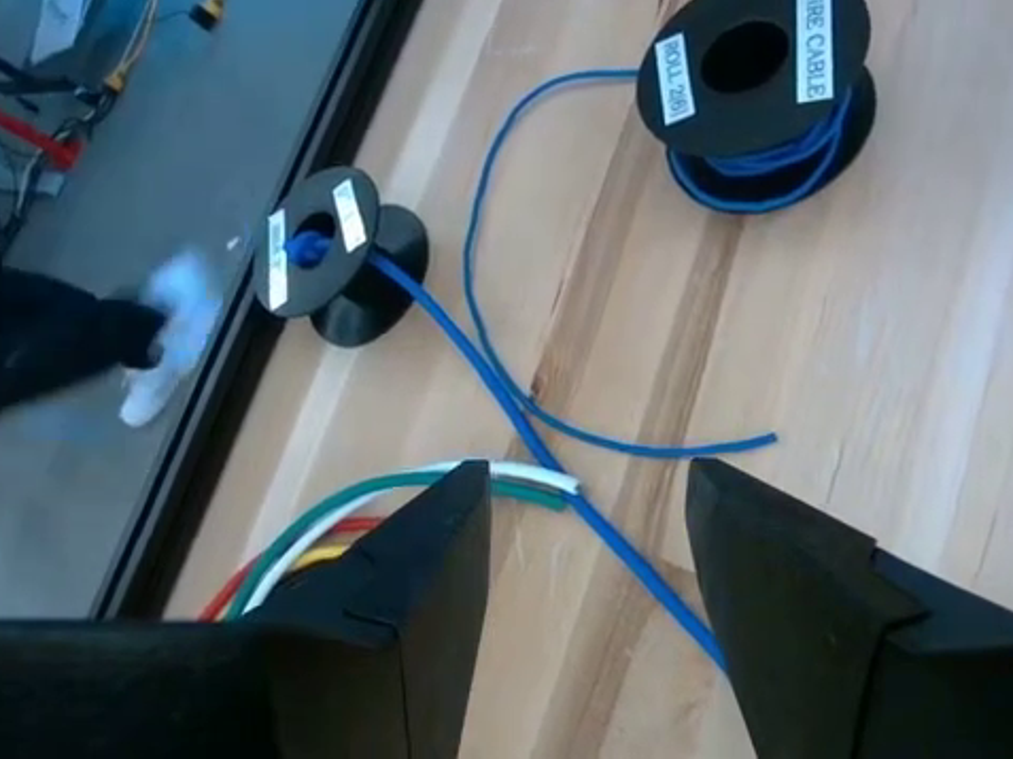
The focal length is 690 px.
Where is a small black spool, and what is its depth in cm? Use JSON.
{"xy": [364, 302], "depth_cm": 28.9}
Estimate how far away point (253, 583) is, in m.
0.267
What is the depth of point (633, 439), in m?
0.220
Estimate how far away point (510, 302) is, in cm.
26.2
